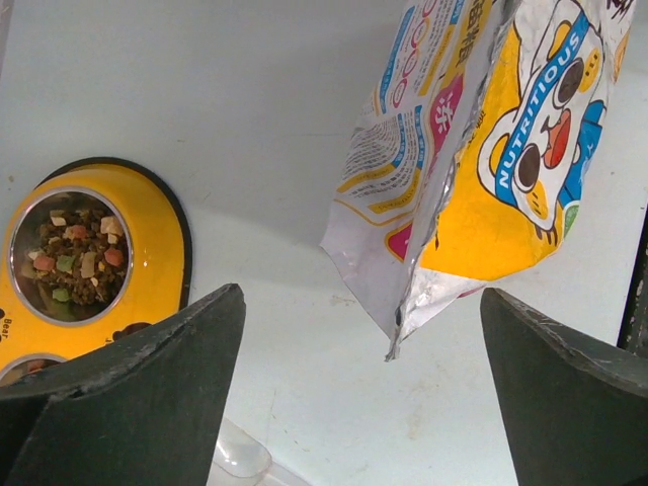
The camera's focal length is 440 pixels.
| the pet food at x=71, y=259 depth | 46.7 cm |
| camera range to the yellow feeder at x=151, y=238 | 44.8 cm |
| depth to point x=521, y=166 | 21.8 cm |
| point x=621, y=217 camera range | 37.7 cm |
| Distance (the yellow feeder at x=151, y=238, point x=54, y=29) | 27.7 cm |
| point x=131, y=312 depth (from camera) | 44.3 cm |
